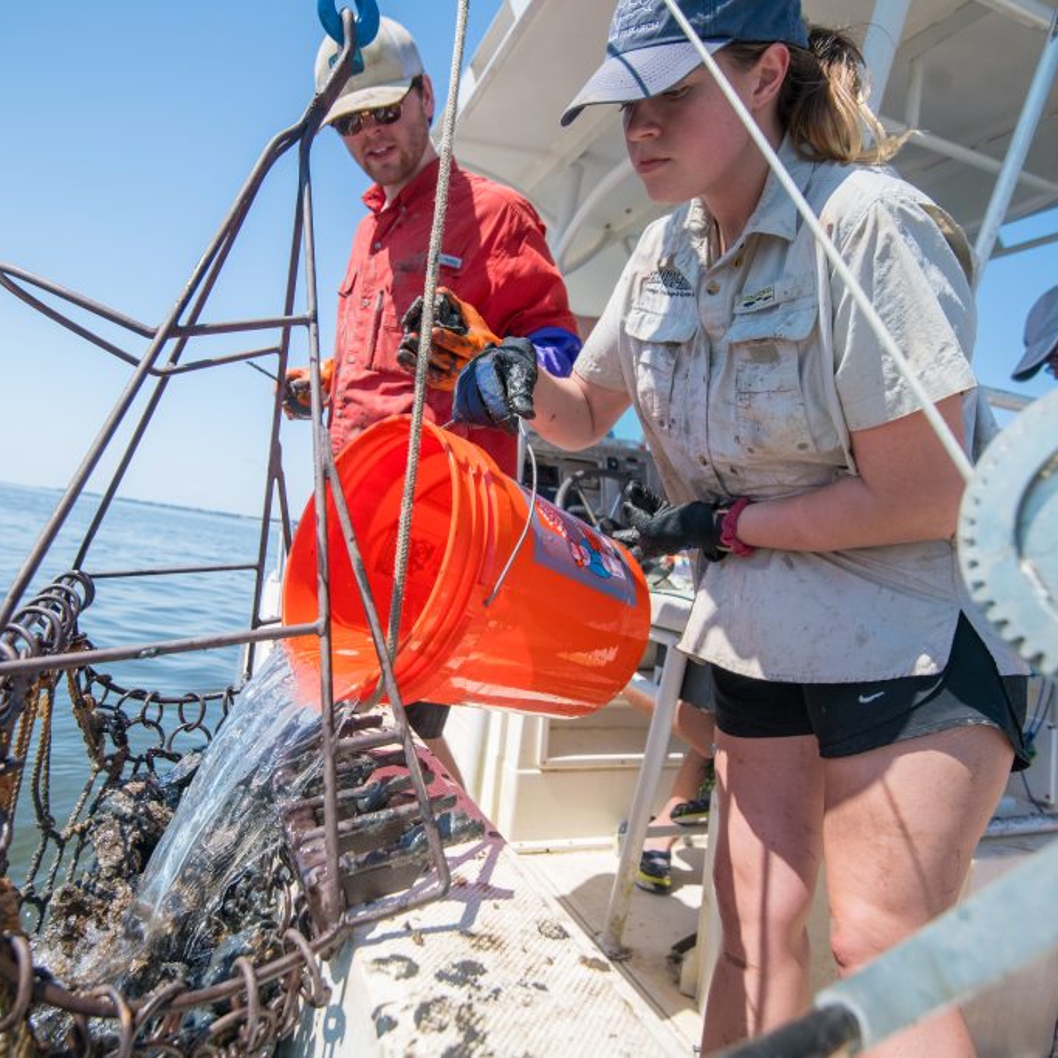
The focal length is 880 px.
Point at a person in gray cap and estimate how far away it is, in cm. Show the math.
Position in the image: (395, 271)
Edges: (395, 24), (453, 773)
Apparent size = √((453 − 395)² + (773 − 24)²) = 751 px
Real size ≈ 112.4 cm
Distance from the camera = focal length × real size / apparent size = 880 × 112.4 / 751 = 131.7 cm
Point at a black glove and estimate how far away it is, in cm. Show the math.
Position in the image: (677, 525)
Edges: (625, 519), (750, 547)
Apparent size = √((750 − 625)² + (547 − 519)²) = 128 px
Real size ≈ 13.1 cm
Distance from the camera = focal length × real size / apparent size = 880 × 13.1 / 128 = 90.1 cm
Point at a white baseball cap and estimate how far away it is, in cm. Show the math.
Position in the image: (375, 70)
Edges: (318, 90), (415, 48)
Apparent size = √((415 − 318)² + (90 − 48)²) = 106 px
Real size ≈ 15.1 cm
Distance from the camera = focal length × real size / apparent size = 880 × 15.1 / 106 = 125.4 cm
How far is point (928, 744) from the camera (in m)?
0.718
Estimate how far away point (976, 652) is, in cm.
74.7
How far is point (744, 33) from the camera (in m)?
0.767
